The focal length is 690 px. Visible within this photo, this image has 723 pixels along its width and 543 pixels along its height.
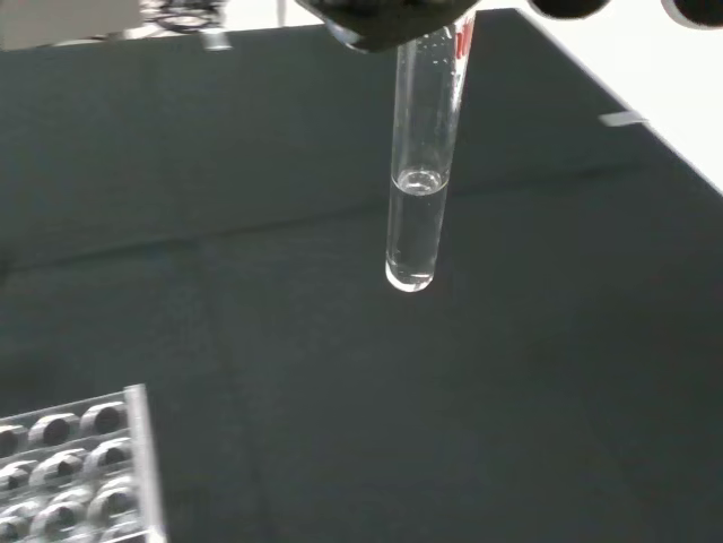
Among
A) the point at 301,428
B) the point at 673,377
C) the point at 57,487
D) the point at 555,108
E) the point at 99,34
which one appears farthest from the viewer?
the point at 99,34

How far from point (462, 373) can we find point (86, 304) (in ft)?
0.884

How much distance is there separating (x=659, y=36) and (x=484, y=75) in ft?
0.909

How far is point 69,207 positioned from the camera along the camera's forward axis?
0.559 m

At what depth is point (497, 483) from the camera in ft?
1.403

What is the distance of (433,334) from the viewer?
506 mm

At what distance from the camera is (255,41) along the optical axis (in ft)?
2.569

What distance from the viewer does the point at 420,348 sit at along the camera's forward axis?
49.6 cm

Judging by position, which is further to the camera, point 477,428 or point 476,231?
point 476,231

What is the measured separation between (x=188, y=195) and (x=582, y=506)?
386 millimetres

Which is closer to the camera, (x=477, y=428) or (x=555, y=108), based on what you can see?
(x=477, y=428)

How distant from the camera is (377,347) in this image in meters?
0.492

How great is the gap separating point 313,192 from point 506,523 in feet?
1.052

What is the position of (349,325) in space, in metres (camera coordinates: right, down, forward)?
(-0.011, 0.039, 0.504)

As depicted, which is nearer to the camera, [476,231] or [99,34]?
[476,231]

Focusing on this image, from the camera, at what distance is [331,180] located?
0.621 metres

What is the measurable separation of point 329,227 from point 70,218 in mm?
204

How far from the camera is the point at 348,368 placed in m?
0.477

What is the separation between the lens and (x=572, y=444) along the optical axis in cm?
45.4

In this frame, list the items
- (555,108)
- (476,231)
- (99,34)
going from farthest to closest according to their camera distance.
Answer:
1. (99,34)
2. (555,108)
3. (476,231)

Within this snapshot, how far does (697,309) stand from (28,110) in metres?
0.609

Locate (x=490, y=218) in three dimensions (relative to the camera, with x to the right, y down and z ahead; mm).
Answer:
(111, -47, 608)

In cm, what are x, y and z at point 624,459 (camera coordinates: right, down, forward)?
(16.8, 12.1, 45.0)
